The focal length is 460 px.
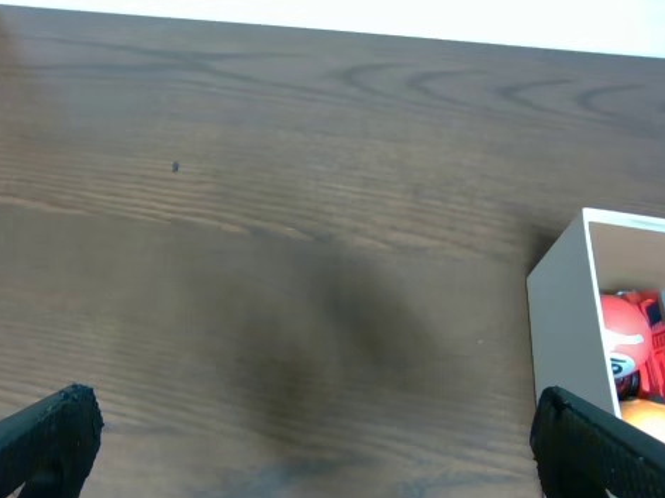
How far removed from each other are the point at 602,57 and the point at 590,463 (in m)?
0.675

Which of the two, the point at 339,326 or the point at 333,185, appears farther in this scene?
the point at 333,185

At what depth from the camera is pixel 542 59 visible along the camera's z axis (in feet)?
1.964

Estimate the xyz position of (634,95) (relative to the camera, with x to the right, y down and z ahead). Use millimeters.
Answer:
(364, -186, 568)

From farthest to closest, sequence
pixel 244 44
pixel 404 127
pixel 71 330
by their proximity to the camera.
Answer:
pixel 244 44 → pixel 404 127 → pixel 71 330

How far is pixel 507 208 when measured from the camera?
459 mm

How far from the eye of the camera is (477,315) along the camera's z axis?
392 mm

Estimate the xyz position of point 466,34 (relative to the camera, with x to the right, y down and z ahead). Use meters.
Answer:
(0.175, -0.282, 0.608)

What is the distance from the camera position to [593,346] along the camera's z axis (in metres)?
0.279

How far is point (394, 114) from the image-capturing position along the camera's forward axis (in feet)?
1.730

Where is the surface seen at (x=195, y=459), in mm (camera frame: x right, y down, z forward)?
(-97, 148, 317)

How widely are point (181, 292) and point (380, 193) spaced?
0.213 meters

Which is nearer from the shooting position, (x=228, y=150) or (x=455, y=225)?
(x=455, y=225)

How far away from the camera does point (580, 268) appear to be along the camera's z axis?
0.313 m

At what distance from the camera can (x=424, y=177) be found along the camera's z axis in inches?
18.74

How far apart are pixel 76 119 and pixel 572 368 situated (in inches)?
21.13

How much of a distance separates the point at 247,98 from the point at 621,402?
1.515ft

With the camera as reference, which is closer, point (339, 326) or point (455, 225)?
point (339, 326)

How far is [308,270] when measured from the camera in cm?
40.8

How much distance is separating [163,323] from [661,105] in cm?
60.7

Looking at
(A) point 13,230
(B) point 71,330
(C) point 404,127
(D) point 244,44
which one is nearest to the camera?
(B) point 71,330

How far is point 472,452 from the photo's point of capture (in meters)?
0.331

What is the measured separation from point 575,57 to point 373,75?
0.883 feet
